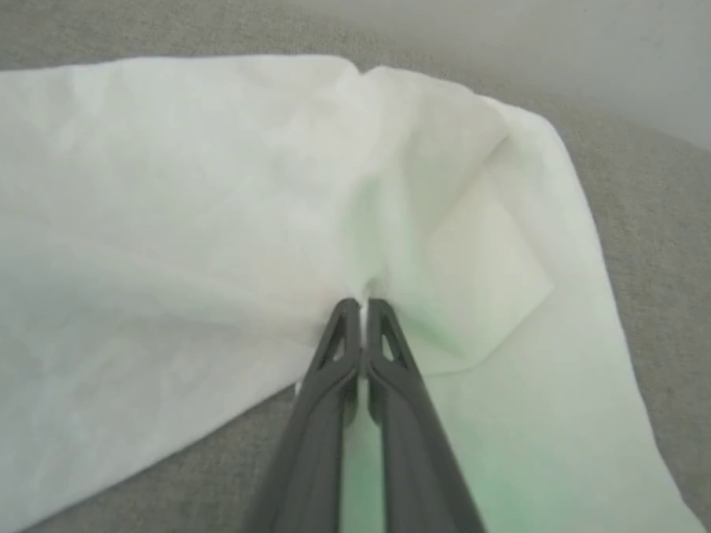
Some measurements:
1. How far is the point at <593, 280> from where the picture was taken?
136 mm
2. What's the camera's distance to the point at <16, 63>?
121 mm
3. Checking: how far is the point at <593, 280> from the point at <425, 325>?
70 mm
4. How far is the point at <241, 180> from where the picture was taken?
121 mm
5. Depth of the point at <444, 222> from the viewer?
132 mm
6. What's the distance from my viewpoint to the point at <368, 243>?
114 mm
